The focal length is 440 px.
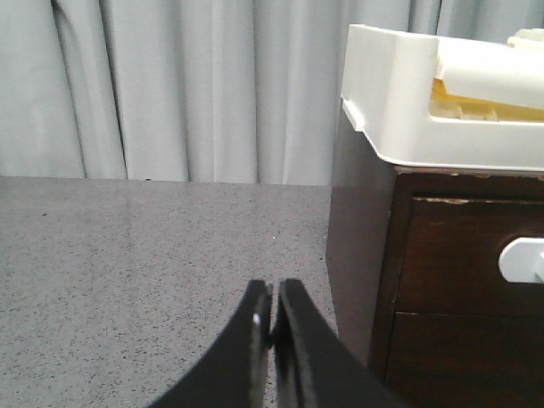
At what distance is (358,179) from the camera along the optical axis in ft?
1.140

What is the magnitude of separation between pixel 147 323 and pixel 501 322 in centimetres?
31.1

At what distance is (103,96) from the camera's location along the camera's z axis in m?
0.708

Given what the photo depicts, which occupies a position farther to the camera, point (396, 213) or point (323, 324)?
point (396, 213)

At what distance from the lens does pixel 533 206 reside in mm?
250

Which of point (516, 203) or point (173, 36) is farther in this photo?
point (173, 36)

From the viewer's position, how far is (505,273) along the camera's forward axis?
263 mm

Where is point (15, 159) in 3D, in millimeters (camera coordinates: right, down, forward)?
(-441, -76, 765)

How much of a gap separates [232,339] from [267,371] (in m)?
0.016

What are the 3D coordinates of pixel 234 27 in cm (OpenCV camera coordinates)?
(-5.8, -26.9, 66.1)

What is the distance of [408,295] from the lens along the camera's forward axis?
275 mm

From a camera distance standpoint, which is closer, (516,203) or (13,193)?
(516,203)

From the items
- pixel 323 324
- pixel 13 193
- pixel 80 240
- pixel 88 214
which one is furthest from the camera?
pixel 13 193

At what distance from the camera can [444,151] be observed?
25.0 cm

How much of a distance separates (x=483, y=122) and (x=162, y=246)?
43.0 centimetres

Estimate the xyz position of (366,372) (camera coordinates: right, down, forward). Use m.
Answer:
(0.016, 0.028, 0.075)

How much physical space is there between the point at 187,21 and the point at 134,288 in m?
0.421

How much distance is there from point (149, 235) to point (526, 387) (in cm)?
45.6

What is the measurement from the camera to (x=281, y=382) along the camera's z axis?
0.332ft

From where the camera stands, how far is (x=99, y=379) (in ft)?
1.225

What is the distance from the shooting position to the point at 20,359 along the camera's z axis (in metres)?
0.392

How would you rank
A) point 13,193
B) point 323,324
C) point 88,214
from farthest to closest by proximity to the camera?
point 13,193, point 88,214, point 323,324

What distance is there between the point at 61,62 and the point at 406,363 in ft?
2.194
